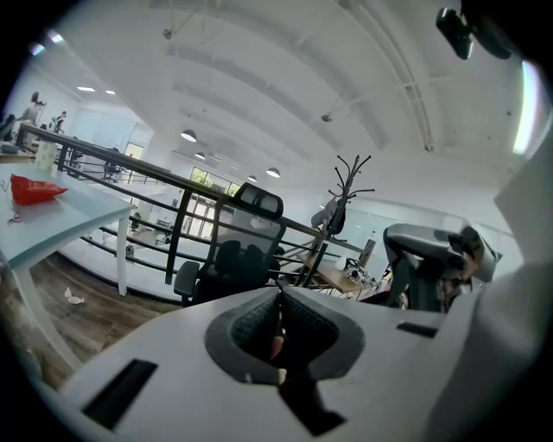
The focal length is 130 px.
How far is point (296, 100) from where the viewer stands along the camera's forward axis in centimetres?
233.1

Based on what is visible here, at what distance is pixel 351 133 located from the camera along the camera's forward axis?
2627 mm

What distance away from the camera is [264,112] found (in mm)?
2945

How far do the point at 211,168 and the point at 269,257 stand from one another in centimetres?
656.1

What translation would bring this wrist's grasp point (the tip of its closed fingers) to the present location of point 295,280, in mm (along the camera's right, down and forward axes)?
(223, 716, 1453)

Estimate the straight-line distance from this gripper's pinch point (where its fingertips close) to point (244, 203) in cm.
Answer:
77.3

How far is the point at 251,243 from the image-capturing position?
2.838ft

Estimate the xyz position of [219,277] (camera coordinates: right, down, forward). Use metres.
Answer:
(-0.373, 0.367, 0.760)

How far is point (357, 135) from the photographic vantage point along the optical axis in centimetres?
260.1

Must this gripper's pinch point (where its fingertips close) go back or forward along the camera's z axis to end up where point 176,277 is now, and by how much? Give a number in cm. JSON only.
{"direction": "forward", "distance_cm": 29.9}

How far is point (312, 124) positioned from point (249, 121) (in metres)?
1.897

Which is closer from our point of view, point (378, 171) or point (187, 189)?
point (187, 189)

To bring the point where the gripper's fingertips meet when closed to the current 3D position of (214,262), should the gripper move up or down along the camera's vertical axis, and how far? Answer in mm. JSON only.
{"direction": "down", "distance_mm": 204}

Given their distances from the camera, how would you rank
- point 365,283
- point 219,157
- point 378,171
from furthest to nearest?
point 219,157 > point 378,171 > point 365,283

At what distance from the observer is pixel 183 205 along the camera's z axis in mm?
808

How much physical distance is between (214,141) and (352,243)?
20.222 feet

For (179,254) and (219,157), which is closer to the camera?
(179,254)

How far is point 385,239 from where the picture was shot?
130 mm

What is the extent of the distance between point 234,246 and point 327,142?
4.015 m

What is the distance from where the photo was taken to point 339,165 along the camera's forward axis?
142.32 inches

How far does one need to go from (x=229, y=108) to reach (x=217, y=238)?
4.098 m

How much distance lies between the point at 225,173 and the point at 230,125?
292.2cm

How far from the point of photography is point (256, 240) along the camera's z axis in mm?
880

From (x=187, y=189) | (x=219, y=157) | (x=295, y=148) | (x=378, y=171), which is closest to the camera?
(x=187, y=189)

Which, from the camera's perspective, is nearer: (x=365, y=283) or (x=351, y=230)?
(x=365, y=283)

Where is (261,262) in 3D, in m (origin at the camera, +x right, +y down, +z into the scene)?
(-0.116, 0.298, 0.891)

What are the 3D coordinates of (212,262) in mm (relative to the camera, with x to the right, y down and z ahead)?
(-409, 257, 740)
